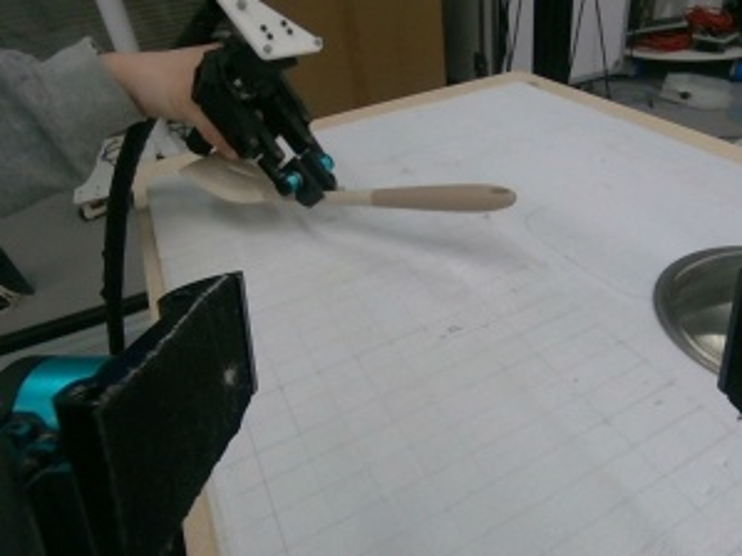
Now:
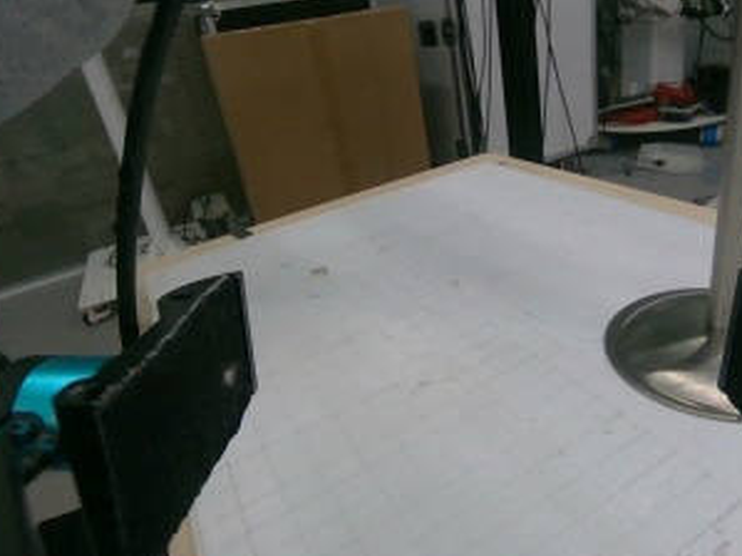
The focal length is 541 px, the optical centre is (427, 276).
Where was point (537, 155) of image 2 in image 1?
[563, 76]
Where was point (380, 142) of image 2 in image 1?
[395, 49]
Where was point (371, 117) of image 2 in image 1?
[386, 20]
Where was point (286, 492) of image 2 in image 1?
[305, 439]
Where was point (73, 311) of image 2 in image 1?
[68, 205]
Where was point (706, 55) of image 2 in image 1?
out of view
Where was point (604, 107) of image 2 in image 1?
[633, 30]
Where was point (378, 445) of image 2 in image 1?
[405, 395]
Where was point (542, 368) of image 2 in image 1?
[584, 323]
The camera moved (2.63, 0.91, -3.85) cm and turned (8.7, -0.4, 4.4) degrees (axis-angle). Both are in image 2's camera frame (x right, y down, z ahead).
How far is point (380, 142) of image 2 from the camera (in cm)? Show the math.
In image 1: (395, 49)
Lens distortion: small
With the camera's turn undone = (395, 49) rotated by (-8.7, 0.4, -4.4) degrees = (387, 143)
Shift in x = 387 − 380 = 7 px, too small to triangulate
Depth ≈ 228.8 cm
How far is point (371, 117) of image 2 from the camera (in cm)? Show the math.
In image 1: (386, 20)
Lens distortion: small
With the camera's turn undone = (386, 20) rotated by (-8.7, 0.4, -4.4) degrees = (377, 118)
Shift in x = 377 − 371 = 6 px, too small to triangulate
Depth ≈ 223.4 cm
